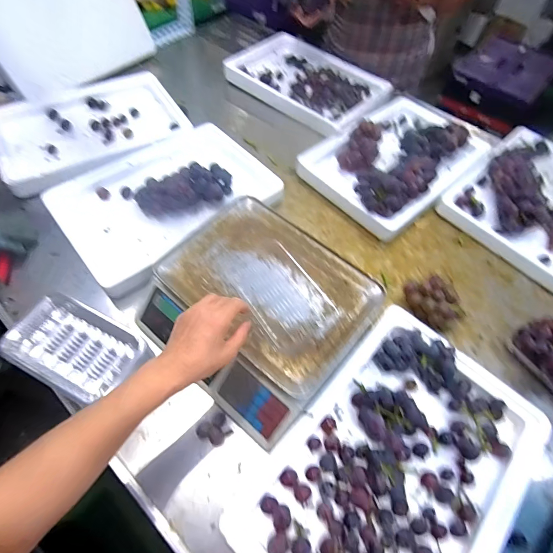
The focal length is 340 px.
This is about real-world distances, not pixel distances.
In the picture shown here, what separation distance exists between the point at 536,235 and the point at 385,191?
39.3cm

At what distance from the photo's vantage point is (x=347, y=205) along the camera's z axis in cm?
79.2

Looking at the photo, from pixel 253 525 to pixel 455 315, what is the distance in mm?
484

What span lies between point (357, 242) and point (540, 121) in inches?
63.87

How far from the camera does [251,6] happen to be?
1380mm

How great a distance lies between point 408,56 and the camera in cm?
109.7

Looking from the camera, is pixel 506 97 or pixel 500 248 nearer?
pixel 500 248

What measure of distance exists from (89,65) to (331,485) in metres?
1.272

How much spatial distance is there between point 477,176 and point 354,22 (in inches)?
24.74

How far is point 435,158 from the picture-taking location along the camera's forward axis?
0.880 meters

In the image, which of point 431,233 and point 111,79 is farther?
point 111,79

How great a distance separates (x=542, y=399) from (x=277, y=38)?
131.9cm

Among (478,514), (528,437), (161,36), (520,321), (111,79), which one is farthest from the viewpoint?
(161,36)

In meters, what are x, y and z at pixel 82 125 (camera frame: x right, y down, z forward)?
(-0.524, -0.408, 0.909)

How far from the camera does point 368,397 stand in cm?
52.3

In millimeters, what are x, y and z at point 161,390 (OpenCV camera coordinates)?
(-119, 118, 348)

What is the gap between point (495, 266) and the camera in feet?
2.509

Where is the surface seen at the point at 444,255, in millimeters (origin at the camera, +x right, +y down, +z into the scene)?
(382, -48, 767)

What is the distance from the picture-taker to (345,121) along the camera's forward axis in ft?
3.182

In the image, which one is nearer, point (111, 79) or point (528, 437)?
point (528, 437)

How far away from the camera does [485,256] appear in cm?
77.5

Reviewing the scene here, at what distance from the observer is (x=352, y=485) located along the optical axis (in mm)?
481

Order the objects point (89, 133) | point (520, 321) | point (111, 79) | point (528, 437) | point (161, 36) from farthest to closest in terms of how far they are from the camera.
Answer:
1. point (161, 36)
2. point (111, 79)
3. point (89, 133)
4. point (520, 321)
5. point (528, 437)
